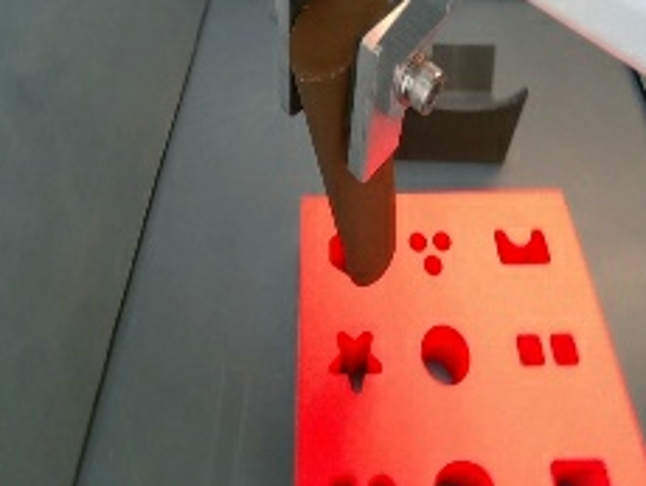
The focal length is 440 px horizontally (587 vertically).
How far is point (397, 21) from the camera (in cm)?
10.7
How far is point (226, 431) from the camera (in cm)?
35.0
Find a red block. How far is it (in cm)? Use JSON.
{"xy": [464, 405], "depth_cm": 30.3}
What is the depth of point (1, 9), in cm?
38.3
